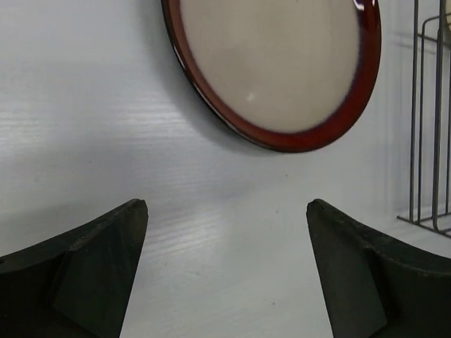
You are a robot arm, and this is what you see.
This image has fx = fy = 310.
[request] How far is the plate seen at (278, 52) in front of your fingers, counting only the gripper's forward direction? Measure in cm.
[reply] 14.6 centimeters
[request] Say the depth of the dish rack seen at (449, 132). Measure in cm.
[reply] 38.3 centimeters
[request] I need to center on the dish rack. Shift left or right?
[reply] right
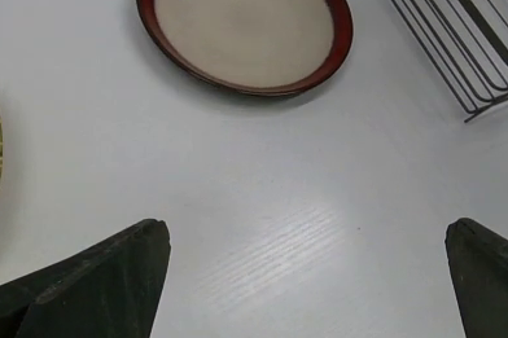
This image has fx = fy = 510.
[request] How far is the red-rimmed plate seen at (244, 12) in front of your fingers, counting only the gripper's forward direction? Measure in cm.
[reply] 34.3 centimeters
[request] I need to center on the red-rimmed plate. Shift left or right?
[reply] left
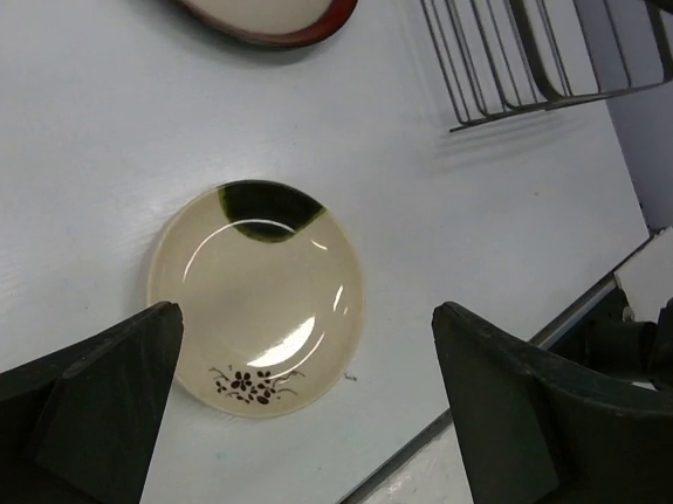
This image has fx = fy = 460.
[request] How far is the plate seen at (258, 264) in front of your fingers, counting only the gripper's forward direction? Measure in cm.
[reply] 10.8 centimeters
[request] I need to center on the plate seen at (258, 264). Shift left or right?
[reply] left
